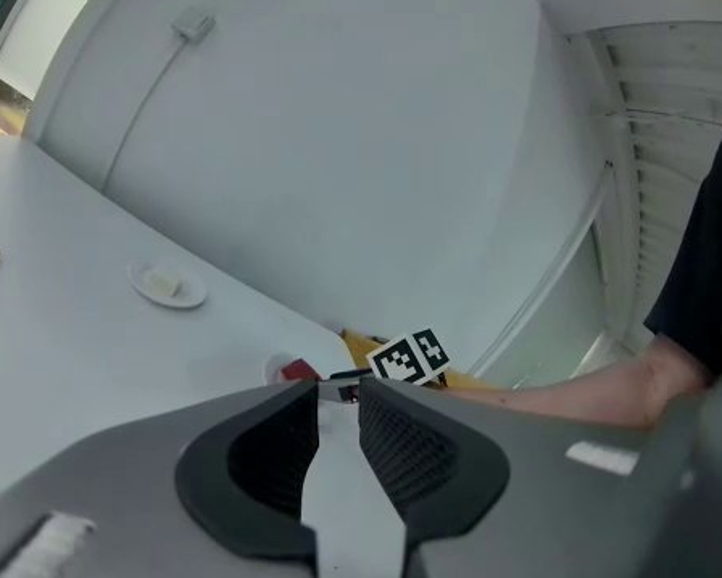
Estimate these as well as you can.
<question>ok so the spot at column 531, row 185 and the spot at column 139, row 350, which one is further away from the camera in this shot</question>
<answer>the spot at column 531, row 185</answer>
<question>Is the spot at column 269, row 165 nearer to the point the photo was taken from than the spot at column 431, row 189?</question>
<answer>yes</answer>
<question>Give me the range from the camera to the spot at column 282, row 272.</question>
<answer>71.1 cm</answer>
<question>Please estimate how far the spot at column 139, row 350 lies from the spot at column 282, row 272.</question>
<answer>48.9 cm</answer>
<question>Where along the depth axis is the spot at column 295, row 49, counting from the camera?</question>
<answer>42.9 cm</answer>
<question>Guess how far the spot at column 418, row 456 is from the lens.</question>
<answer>6.9 cm</answer>
